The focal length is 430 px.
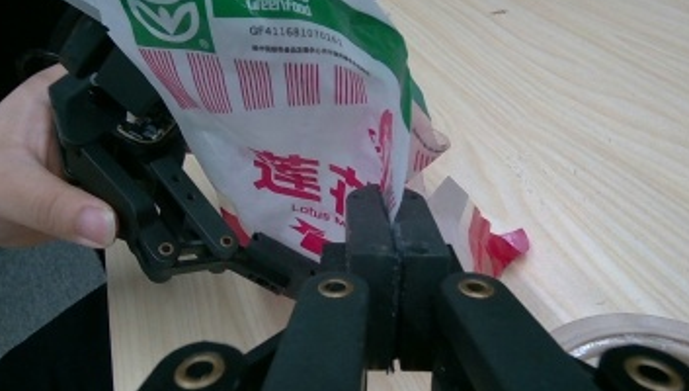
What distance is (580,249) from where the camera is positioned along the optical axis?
0.229 m

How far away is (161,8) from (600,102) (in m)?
0.301

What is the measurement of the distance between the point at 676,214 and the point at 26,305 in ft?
4.593

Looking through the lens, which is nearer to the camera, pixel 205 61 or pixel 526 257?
pixel 205 61

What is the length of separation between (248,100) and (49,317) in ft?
4.176

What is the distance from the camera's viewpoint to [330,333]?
60mm

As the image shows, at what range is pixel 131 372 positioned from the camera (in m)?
0.232

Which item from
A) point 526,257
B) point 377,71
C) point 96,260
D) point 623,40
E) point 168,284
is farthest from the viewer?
point 96,260

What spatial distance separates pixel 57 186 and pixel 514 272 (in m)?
0.219

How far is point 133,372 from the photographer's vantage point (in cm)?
23.2

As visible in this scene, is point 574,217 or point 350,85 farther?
point 574,217

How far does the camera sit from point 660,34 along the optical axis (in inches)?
12.98

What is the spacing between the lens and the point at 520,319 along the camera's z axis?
0.207 ft

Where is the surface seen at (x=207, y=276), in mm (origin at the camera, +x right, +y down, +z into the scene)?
(-85, 50, 263)

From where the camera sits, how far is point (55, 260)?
3.960ft

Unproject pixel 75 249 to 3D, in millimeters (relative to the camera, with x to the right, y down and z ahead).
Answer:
(-779, 155, 1220)

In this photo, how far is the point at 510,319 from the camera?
63 mm

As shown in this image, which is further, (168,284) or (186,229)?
(168,284)

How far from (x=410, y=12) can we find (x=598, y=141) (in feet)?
0.754

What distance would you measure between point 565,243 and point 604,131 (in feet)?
0.315

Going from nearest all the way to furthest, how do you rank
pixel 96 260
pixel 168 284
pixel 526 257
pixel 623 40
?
pixel 526 257
pixel 168 284
pixel 623 40
pixel 96 260

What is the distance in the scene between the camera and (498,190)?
0.866ft

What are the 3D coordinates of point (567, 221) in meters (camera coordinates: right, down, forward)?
(0.127, 0.015, 0.241)
